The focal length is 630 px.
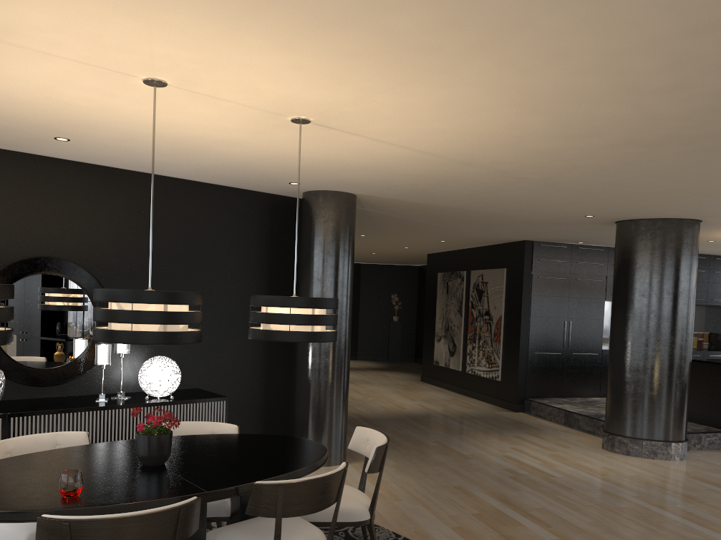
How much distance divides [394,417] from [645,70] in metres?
6.88

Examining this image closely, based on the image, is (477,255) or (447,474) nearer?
(447,474)

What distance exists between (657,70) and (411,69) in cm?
108

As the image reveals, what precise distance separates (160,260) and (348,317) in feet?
6.16

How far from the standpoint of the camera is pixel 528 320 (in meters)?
10.0

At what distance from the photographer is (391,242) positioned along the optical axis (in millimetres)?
11430

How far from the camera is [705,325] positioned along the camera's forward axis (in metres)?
12.0

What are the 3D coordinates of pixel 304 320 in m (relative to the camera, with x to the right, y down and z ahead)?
(-0.32, 0.29, 3.58)

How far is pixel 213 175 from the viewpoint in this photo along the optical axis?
5.76 m

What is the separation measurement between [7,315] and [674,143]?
12.7 feet

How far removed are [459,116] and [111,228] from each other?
131 inches

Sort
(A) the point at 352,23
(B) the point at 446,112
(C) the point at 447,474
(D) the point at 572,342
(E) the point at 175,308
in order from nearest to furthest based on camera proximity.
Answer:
(A) the point at 352,23, (E) the point at 175,308, (B) the point at 446,112, (C) the point at 447,474, (D) the point at 572,342

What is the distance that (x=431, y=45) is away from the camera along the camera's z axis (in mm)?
2717

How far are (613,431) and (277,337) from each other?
534cm

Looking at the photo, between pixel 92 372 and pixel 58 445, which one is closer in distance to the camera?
pixel 58 445

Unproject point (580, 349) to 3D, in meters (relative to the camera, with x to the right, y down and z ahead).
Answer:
(3.60, 1.30, 10.28)

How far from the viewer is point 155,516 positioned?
2425 millimetres

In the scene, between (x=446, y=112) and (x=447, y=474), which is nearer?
(x=446, y=112)

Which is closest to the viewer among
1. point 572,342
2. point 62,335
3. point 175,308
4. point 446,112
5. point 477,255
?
point 175,308

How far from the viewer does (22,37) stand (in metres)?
2.81

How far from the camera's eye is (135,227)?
5660 millimetres

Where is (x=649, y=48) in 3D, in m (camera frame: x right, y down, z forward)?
(1.17, -0.89, 2.66)

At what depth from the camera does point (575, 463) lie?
22.0ft
